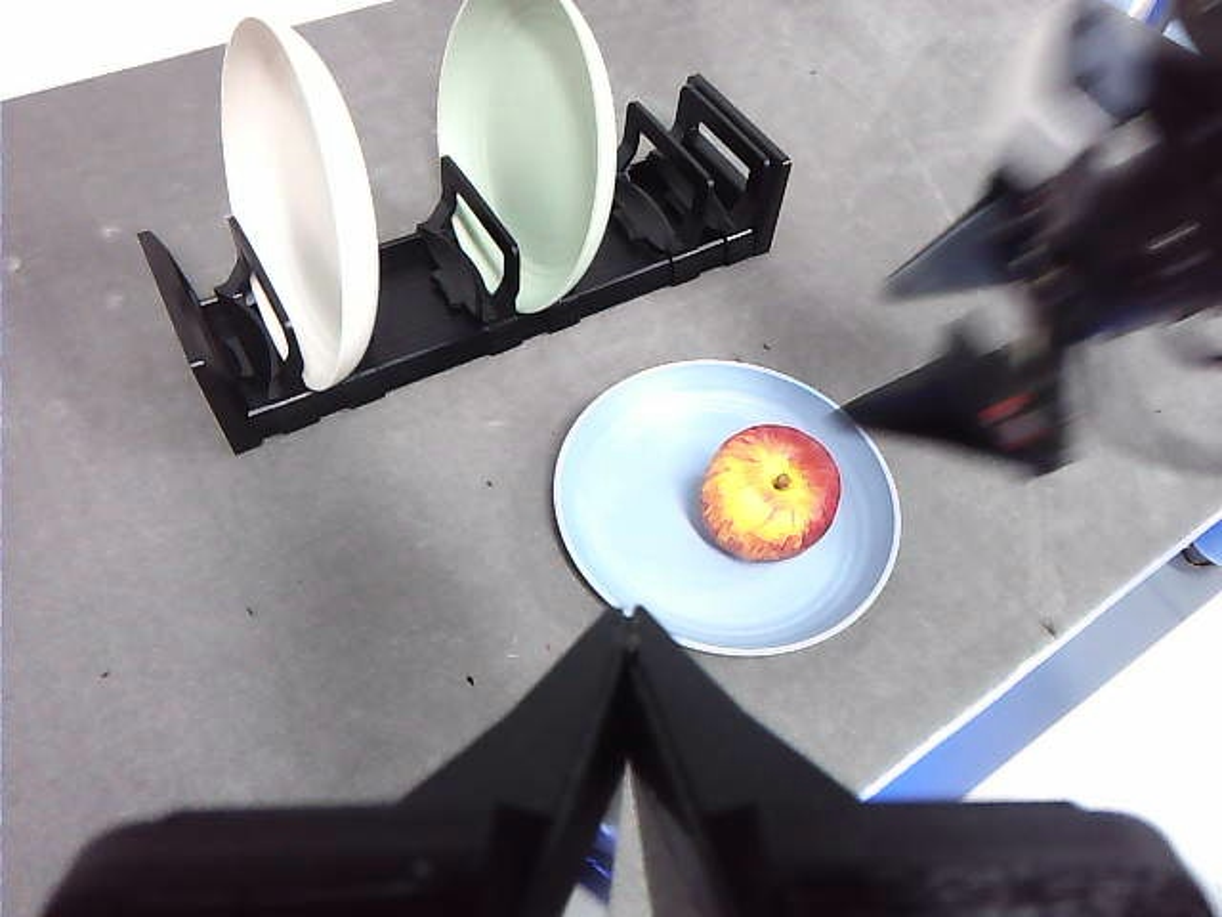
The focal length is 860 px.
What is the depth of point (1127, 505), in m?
0.534
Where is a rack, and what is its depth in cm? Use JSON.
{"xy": [422, 335], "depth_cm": 56.4}
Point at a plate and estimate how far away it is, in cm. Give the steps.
Position in the image: (631, 505)
Edge pixels: (576, 420), (880, 592)
Apparent size = √((880 - 576)² + (592 - 420)²) = 349 px
Real size ≈ 20.2 cm
Distance = focal length × real size / apparent size = 860 × 20.2 / 349 = 49.8 cm
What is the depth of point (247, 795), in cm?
40.8
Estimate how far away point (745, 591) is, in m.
0.480
